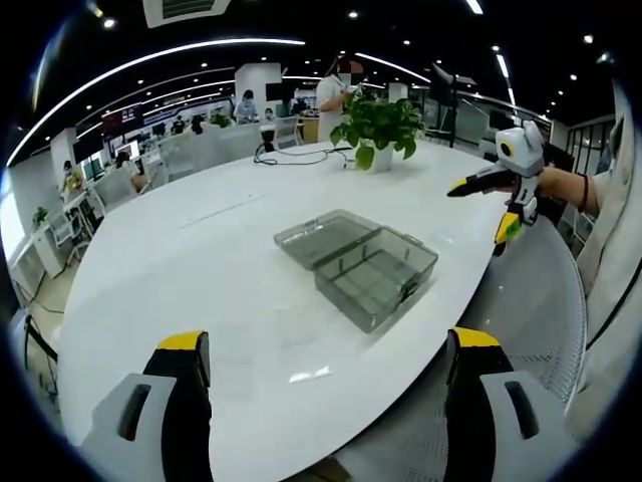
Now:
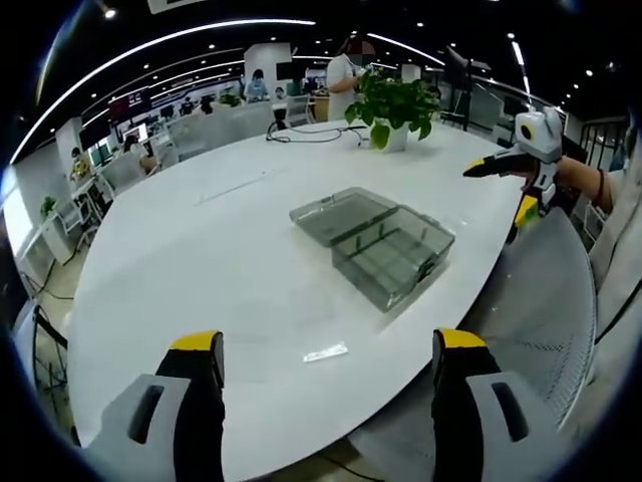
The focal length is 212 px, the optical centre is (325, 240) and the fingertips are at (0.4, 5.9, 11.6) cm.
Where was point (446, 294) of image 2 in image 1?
[431, 311]
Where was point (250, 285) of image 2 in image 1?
[235, 307]
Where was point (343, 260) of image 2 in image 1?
[326, 283]
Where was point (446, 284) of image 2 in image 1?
[431, 302]
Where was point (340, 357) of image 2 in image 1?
[324, 378]
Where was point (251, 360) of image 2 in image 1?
[237, 379]
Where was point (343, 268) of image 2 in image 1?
[326, 291]
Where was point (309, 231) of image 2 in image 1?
[293, 254]
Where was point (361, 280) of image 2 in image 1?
[344, 303]
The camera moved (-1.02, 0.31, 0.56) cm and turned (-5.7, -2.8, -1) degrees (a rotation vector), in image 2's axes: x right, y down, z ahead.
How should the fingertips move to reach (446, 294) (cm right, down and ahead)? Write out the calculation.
Match in image 1: (431, 311)
Lens distortion: too large to triangulate
Depth by eye ≈ 26.1 cm
Right of the camera ≈ 17.4 cm
Down from the camera ≈ 7.8 cm
Offset = (right, down, depth) − fingertips = (17.4, 7.8, 26.1) − (0.4, 5.9, 11.6) = (17.0, 1.9, 14.5) cm
Between the fingers? no
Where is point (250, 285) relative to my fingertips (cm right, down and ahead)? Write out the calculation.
Match in image 1: (235, 307)
Lens distortion: small
Corrected for the turn = (235, 307) rotated by (5.7, 2.8, 1) degrees = (248, 282)
Shift in y = 282 − 285 = -3 px, too small to triangulate
Depth by eye ≈ 28.8 cm
Right of the camera ≈ -10.9 cm
Down from the camera ≈ 6.6 cm
Offset = (right, down, depth) − fingertips = (-10.9, 6.6, 28.8) − (0.4, 5.9, 11.6) = (-11.3, 0.7, 17.2) cm
Between the fingers? no
